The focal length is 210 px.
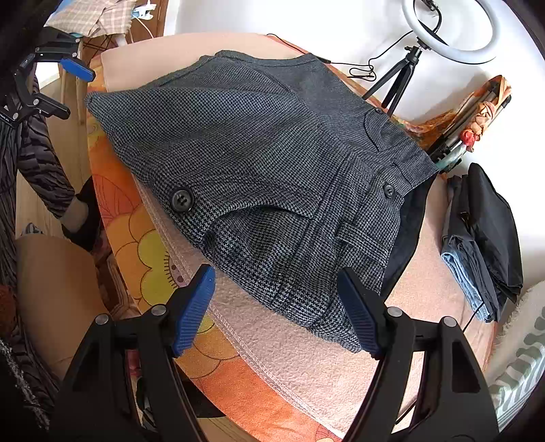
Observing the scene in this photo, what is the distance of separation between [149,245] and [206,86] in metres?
0.209

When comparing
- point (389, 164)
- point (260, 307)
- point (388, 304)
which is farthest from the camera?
point (389, 164)

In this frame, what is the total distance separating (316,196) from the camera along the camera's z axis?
0.187m

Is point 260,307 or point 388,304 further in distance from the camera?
point 388,304

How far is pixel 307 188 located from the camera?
0.632 feet

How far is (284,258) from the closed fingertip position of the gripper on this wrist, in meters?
0.015

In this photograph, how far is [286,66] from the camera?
0.354m

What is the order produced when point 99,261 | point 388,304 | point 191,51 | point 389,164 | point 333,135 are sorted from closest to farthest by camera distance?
1. point 388,304
2. point 333,135
3. point 389,164
4. point 191,51
5. point 99,261

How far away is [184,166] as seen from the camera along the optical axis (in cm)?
14.7

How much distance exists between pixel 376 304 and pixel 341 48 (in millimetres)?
690

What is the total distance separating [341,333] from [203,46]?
0.555m

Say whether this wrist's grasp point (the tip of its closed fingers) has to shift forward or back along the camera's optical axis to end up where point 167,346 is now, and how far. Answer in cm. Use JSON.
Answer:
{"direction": "back", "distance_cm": 7.4}

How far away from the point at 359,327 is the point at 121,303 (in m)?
0.485

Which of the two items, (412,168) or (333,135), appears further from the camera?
(412,168)

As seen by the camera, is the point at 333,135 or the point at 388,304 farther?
the point at 333,135

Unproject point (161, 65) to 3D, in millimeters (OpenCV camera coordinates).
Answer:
(-199, -270, 262)

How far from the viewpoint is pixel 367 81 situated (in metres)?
0.441

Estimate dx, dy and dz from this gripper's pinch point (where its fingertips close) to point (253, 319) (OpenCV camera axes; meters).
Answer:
(-0.015, 0.037, 0.008)

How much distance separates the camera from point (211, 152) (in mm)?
171

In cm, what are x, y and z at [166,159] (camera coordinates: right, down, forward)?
(-8.1, -4.3, 14.2)

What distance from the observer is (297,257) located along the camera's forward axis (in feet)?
0.475

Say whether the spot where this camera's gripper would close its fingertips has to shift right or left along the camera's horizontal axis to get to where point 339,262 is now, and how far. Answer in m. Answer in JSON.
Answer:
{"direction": "right", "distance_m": 0.051}

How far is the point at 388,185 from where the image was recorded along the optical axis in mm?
217

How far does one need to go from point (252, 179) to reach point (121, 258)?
124mm

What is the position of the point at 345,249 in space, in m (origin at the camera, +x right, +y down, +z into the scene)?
(0.061, 0.028, 0.168)

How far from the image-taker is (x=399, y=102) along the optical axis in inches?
17.14

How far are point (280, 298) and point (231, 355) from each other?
0.189 ft
